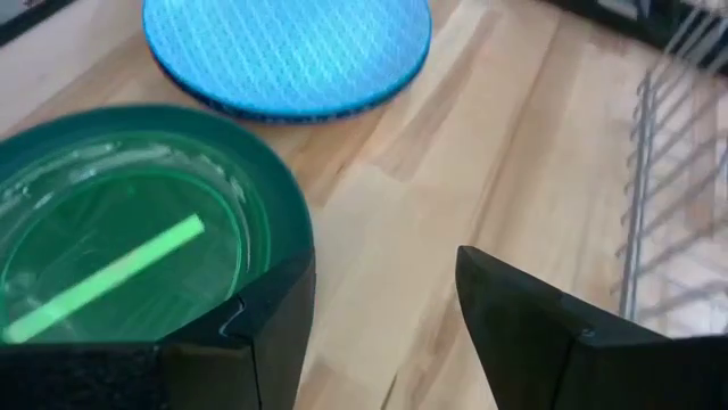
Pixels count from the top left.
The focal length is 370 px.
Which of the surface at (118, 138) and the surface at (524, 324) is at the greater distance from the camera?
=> surface at (118, 138)
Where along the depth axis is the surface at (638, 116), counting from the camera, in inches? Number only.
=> 13.0
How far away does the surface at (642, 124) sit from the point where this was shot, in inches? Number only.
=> 12.9
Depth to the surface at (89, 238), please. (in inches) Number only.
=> 8.3
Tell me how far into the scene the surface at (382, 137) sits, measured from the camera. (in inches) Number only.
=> 11.2
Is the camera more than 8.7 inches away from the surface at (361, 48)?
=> Yes.
